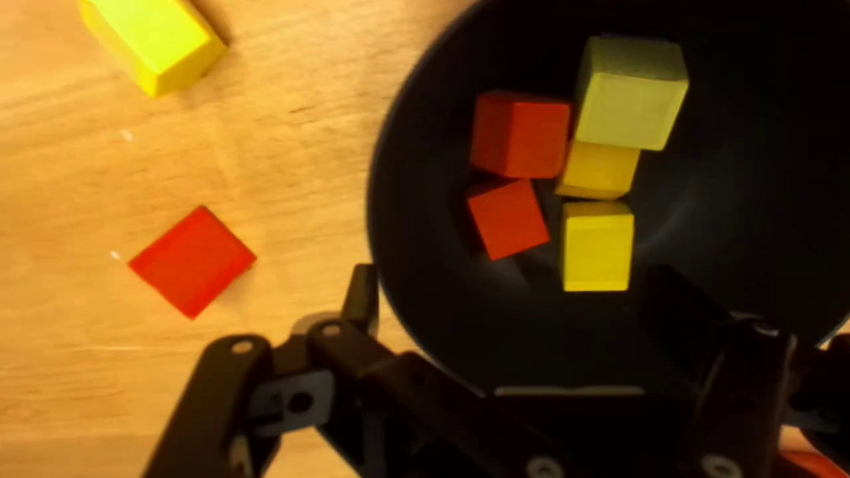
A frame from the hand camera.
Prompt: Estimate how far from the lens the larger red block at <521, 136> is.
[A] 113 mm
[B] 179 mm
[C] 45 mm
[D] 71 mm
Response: B

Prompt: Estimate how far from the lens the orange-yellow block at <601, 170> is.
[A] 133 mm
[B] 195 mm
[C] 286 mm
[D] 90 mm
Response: B

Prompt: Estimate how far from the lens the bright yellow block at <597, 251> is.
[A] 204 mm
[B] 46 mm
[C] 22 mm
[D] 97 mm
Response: A

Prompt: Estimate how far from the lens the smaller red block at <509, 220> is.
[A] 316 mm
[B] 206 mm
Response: B

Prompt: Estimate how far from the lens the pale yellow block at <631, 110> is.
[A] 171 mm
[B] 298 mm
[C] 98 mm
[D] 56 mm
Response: A

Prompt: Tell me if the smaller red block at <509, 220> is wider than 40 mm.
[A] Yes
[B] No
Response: B

